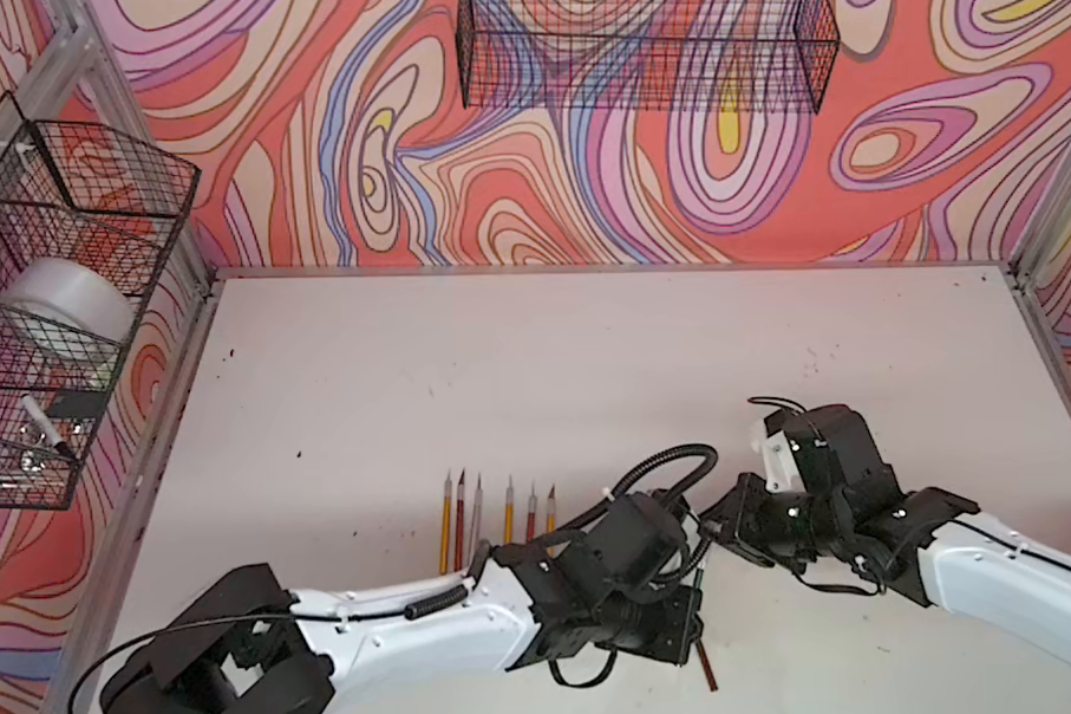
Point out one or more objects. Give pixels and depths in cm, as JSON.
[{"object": "white tape roll", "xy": [64, 302], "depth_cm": 75.7}]
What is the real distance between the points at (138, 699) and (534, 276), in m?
0.863
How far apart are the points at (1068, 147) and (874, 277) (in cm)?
28.8
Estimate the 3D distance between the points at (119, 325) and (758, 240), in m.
0.824
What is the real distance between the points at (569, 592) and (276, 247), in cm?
79.5
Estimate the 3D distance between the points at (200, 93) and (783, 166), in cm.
74.0
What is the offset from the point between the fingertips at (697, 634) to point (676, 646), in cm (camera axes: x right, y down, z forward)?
-3.2, -2.2, -9.9
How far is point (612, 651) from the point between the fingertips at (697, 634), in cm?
12.9
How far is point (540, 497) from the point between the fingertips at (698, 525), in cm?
20.6
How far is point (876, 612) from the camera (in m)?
0.915
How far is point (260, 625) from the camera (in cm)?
49.6
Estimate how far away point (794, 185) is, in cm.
116.8
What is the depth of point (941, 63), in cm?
103.2
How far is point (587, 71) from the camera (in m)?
1.047
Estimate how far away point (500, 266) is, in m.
1.262
